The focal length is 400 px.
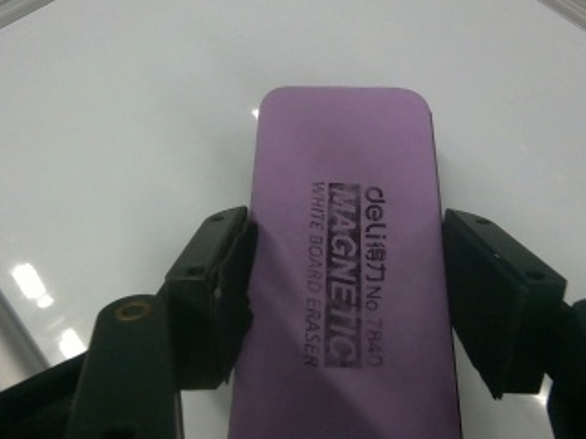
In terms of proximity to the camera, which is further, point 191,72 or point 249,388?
point 191,72

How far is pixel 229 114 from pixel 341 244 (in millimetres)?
84

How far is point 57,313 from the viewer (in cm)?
12.4

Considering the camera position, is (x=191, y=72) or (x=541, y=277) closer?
(x=541, y=277)

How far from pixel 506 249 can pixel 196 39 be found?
0.472 feet

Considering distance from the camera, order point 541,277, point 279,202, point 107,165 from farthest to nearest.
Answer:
point 107,165 > point 279,202 > point 541,277

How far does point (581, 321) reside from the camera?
0.06 m

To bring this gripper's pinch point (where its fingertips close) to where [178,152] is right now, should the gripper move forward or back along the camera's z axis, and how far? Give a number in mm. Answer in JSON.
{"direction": "forward", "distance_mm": 31}

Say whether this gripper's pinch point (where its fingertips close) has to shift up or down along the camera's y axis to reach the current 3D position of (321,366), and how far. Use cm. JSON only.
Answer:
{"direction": "down", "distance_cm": 2.3}

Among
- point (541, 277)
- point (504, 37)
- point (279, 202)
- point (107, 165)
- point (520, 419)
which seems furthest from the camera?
point (504, 37)

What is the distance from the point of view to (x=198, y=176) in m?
0.14

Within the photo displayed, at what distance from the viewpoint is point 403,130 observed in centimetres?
9.6

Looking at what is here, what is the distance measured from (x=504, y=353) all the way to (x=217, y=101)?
126mm

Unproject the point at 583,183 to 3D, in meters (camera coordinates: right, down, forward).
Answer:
(0.104, -0.013, 0.138)

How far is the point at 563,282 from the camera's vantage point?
63 mm

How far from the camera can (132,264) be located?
12.9cm

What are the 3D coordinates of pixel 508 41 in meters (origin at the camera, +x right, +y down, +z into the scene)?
(0.090, -0.074, 0.162)

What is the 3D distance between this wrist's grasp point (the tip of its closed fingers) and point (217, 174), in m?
0.05

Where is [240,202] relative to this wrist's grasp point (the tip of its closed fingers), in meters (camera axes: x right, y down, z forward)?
(-0.030, -0.012, 0.024)

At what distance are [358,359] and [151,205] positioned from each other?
0.09m

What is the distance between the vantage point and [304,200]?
9.0 cm

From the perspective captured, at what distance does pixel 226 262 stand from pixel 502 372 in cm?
5.3

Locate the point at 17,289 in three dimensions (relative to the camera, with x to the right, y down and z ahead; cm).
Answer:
(-8.6, 2.2, 12.7)

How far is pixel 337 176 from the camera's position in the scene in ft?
0.30

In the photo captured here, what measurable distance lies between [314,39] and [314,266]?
114mm

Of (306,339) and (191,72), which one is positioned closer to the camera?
(306,339)

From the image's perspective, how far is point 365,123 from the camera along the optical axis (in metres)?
0.10
